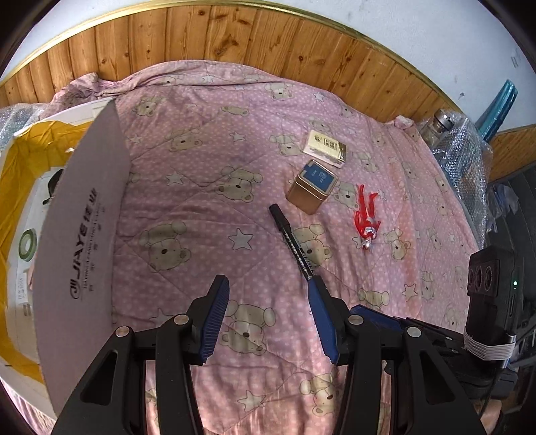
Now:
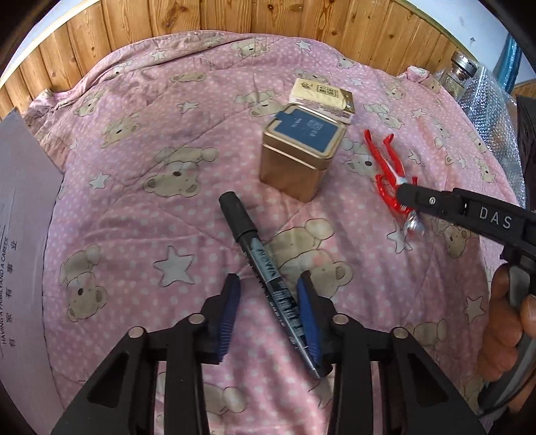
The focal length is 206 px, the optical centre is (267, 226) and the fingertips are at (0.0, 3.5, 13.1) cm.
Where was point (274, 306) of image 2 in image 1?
[298, 266]
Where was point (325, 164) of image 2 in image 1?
[325, 197]
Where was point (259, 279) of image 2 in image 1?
[291, 251]
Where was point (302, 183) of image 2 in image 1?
[310, 205]
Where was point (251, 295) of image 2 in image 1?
[283, 258]
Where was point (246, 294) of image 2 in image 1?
[281, 257]
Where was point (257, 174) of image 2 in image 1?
[285, 195]
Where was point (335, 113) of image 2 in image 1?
[332, 160]
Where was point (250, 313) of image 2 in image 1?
[282, 267]
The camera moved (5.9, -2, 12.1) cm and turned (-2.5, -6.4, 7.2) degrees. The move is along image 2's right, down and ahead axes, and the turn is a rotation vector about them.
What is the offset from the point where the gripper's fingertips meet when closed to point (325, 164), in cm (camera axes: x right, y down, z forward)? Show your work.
Same point in image 1: (325, 197)
Lens distortion: small
Without the rotation = (325, 197) rotated by (2.5, 6.4, -7.2) degrees = (346, 178)
Disparity in x = 346 - 325 = 21 px
Pixels from centre = 346 - 267 = 79 px
Depth = (focal length * move right - pixels from centre * move ahead) / disparity = (206 * 5.9 - 79 * 12.1) / 21 = (1215.4 - 955.9) / 21 = 259.5 / 21 = 12.4 cm
Right of the camera ≈ 3.6 cm
Down from the camera ≈ -4.0 cm
From the fingertips = (right, down, depth) - fingertips = (3.6, -4.0, 12.4) - (0.0, 3.5, 13.1) = (3.6, -7.5, -0.7) cm
Between the fingers? no
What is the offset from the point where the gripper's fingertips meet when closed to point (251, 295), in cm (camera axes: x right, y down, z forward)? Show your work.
Same point in image 1: (283, 258)
Lens distortion: small
Without the rotation = (283, 258) rotated by (2.5, 6.4, -7.2) degrees = (310, 246)
Disparity in x = 310 - 251 = 59 px
Pixels from centre = 310 - 267 = 43 px
Depth = (focal length * move right - pixels from centre * move ahead) / disparity = (206 * 5.9 - 43 * 12.1) / 59 = (1215.4 - 520.3) / 59 = 695.1 / 59 = 11.8 cm
Right of the camera = (x - centre x) * depth / focal length = (251 - 267) * 11.8 / 206 = -0.9 cm
Down from the camera = (y - centre y) * depth / focal length = (295 - 226) * 11.8 / 206 = 4.0 cm
From the fingertips = (right, down, depth) - fingertips = (-0.9, 4.0, 11.8) - (0.0, 3.5, 13.1) = (-0.9, 0.5, -1.3) cm
Between the fingers? yes
